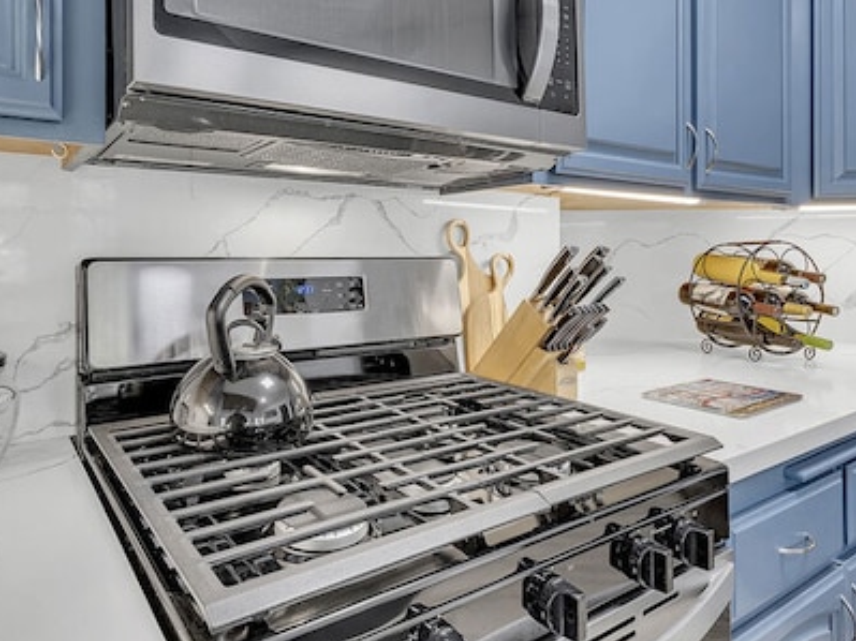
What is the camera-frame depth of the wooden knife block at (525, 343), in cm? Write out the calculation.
Opposite edges: (470, 368), (576, 395)
Actual size across the line of sight ≈ 22.5 cm
Size in the image = √((576 − 470)² + (395 − 368)²) = 109 px
Focal length ≈ 620 px
Depth = focal length × actual size ÷ size in the image = 620 × 22.5 ÷ 109 = 128.0 cm
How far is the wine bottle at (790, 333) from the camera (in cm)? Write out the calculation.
Opposite edges: (755, 320), (832, 347)
Actual size across the line of sight ≈ 23.6 cm
Size in the image = √((832 − 755)² + (347 − 320)²) = 82 px
Depth = focal length × actual size ÷ size in the image = 620 × 23.6 ÷ 82 = 178.4 cm
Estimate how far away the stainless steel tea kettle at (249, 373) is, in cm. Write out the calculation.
Opposite edges: (241, 274), (241, 449)
Actual size across the line of sight ≈ 23.2 cm
Size in the image = 449 − 274 = 175 px
Depth = focal length × actual size ÷ size in the image = 620 × 23.2 ÷ 175 = 82.2 cm
